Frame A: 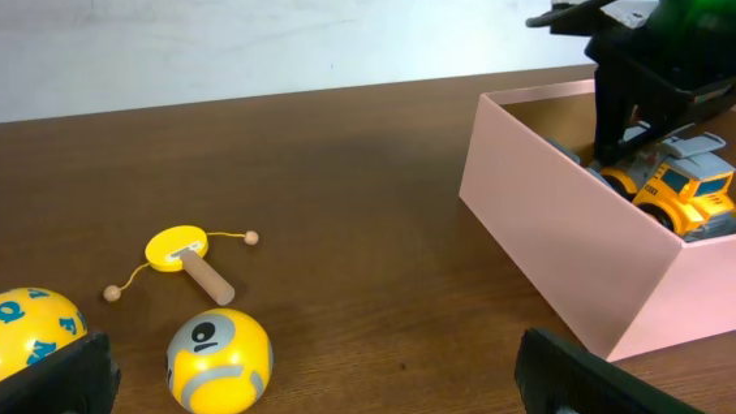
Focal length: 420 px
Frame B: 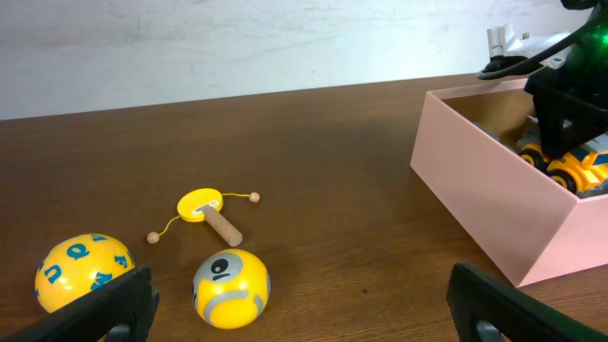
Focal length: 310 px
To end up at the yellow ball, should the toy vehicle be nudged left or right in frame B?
left
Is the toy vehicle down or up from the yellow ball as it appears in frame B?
up
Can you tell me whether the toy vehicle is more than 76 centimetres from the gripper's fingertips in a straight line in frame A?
no
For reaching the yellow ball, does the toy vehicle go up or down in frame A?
down
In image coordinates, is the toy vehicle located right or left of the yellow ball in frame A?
right
